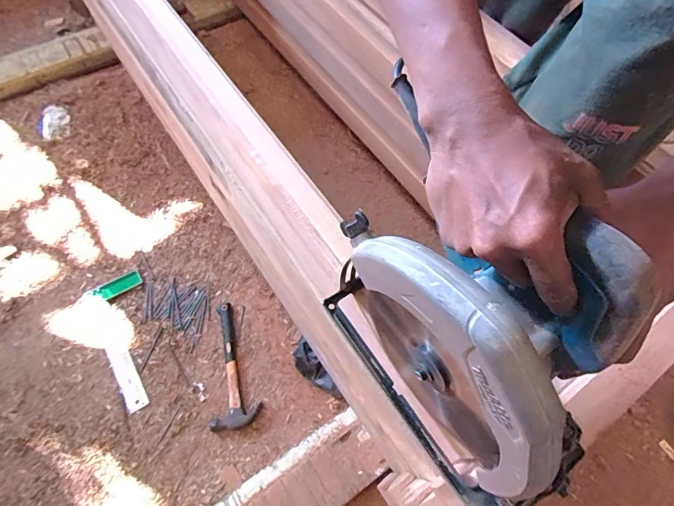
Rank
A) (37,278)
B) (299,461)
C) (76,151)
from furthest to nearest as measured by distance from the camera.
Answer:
1. (76,151)
2. (37,278)
3. (299,461)

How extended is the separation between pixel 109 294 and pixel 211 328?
0.880 feet

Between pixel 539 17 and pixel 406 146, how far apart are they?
0.480m

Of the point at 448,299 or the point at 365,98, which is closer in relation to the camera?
the point at 448,299

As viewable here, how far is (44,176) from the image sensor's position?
45.42 inches

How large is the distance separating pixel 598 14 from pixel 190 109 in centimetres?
58.5

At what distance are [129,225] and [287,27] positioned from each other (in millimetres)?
728

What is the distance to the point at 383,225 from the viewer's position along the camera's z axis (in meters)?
1.123

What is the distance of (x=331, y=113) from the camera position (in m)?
1.295

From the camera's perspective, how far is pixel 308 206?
0.478 meters

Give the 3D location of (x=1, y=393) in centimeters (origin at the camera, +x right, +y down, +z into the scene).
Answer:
(-72.1, 30.2, 88.0)

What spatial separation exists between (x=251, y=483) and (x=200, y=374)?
25.5cm

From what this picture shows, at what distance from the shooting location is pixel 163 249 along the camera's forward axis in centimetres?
105.5

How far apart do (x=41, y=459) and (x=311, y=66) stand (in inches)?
45.84

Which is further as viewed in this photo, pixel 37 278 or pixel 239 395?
pixel 37 278

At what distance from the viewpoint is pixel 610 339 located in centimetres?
23.6

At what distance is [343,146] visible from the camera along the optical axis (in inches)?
48.61

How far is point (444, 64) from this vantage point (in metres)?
0.245

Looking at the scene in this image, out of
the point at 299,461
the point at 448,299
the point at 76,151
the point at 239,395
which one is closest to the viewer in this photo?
the point at 448,299

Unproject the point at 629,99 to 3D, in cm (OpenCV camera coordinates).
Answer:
(31.1, -16.3, 43.5)

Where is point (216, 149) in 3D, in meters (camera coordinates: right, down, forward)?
(-0.196, -0.168, 0.666)

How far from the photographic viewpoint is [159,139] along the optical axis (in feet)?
3.995

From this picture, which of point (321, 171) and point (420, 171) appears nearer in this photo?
point (420, 171)
